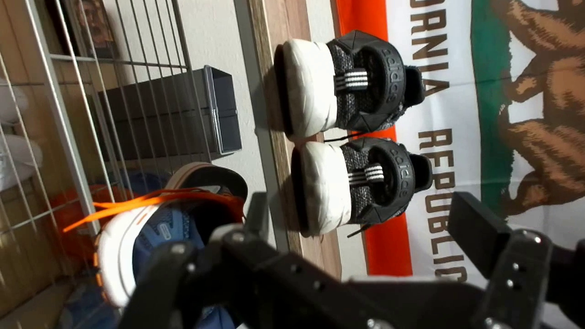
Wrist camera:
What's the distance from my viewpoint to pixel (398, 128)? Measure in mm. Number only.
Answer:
857
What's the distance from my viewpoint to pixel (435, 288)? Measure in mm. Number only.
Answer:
93
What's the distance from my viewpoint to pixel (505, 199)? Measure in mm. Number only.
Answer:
830
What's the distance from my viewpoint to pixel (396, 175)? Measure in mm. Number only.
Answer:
266
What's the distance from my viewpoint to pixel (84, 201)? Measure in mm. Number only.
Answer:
339
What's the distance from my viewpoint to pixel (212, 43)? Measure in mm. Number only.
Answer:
943
